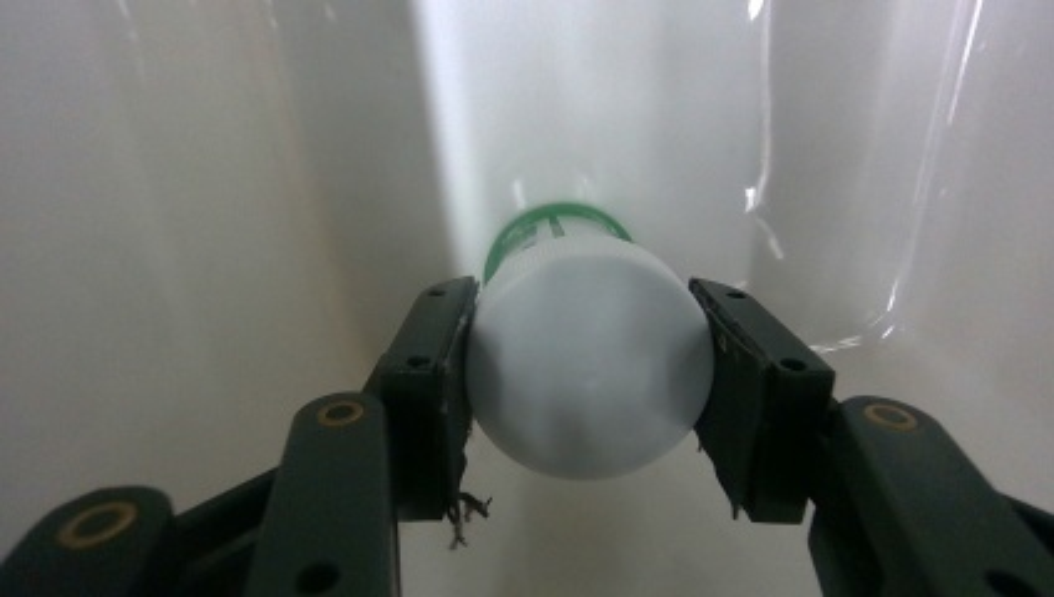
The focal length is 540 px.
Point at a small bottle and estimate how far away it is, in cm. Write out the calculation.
Position in the image: (585, 366)
Edges: (473, 323), (712, 366)
Apparent size = √((712 − 473)² + (366 − 323)²) = 243 px
Physical size ≈ 4.0 cm
Distance from the camera = focal length × physical size / apparent size = 540 × 4.0 / 243 = 8.9 cm
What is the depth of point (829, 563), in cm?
7.0
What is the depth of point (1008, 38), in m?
0.121
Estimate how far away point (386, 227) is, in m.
0.136
